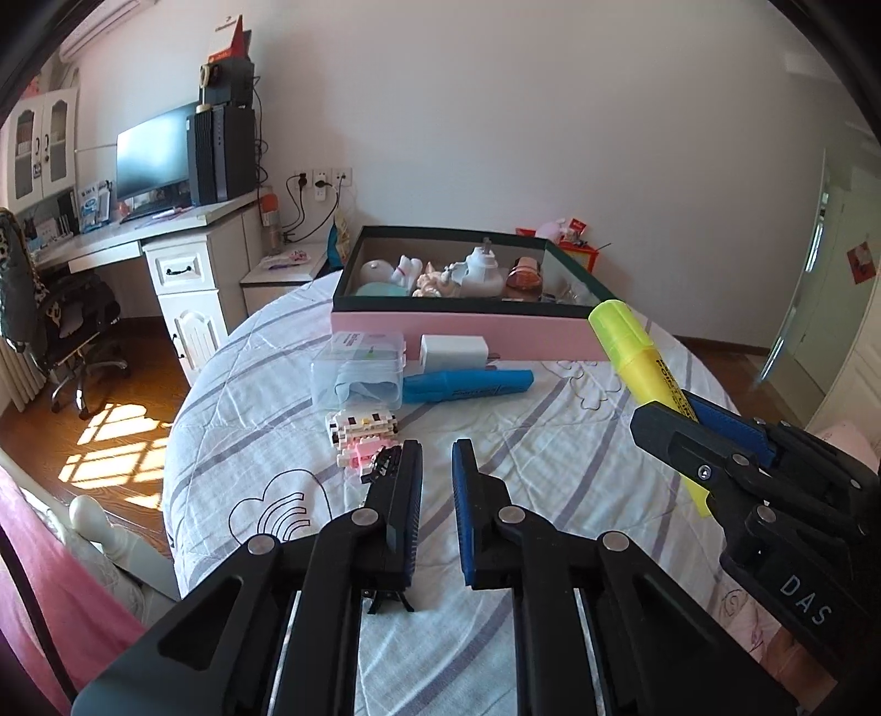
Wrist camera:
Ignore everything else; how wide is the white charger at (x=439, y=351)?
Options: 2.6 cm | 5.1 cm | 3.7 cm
2.6 cm
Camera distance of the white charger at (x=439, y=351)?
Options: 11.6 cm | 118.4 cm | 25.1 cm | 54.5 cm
25.1 cm
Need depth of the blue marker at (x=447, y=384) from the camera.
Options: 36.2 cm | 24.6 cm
24.6 cm
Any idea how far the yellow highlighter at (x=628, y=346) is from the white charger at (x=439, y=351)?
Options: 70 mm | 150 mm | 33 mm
150 mm
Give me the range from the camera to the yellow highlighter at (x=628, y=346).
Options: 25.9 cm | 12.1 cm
12.1 cm
